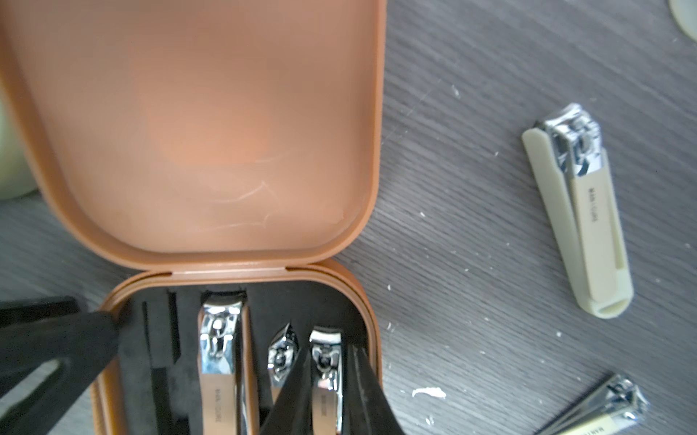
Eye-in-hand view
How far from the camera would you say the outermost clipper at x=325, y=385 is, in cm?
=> Close to 8.9 cm.
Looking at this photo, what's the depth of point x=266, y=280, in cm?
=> Close to 8.5 cm.
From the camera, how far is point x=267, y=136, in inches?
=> 3.4 in from the camera.
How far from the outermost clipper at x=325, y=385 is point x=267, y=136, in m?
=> Around 0.086 m, point to point.
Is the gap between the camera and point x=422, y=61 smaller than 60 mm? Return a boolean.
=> False
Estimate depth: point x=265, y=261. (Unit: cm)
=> Approximately 8.5 cm.
